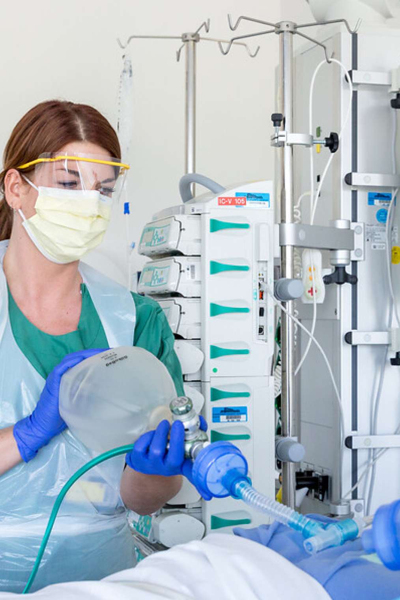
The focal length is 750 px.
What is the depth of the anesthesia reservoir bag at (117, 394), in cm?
139.4
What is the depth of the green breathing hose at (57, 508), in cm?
134.8
